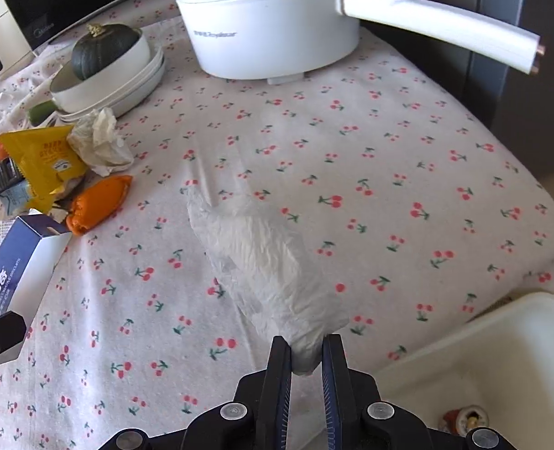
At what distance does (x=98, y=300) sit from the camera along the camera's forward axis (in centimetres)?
22.2

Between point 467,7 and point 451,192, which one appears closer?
point 451,192

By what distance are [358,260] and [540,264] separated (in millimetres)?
143

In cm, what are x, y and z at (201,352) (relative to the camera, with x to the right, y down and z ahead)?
(-4.9, 7.8, 17.7)

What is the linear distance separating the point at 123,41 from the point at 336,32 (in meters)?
0.296

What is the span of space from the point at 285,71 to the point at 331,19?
0.087m

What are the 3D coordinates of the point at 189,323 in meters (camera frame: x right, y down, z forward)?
(-0.059, 0.064, 0.191)

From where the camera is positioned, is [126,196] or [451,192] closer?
[451,192]

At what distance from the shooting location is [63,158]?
0.251 m

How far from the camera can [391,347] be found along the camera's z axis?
0.160 metres

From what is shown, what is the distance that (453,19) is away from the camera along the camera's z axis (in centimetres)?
21.7

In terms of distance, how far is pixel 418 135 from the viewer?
26.2cm

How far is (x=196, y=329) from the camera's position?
0.187 m

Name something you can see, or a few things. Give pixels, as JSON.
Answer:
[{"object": "crumpled white tissue", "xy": [270, 260]}, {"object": "white bin", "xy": [530, 338]}]

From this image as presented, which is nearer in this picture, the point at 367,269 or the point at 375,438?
the point at 375,438

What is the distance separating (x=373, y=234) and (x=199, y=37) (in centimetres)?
31.5

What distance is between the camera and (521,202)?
0.641ft

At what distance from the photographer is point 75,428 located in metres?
0.163
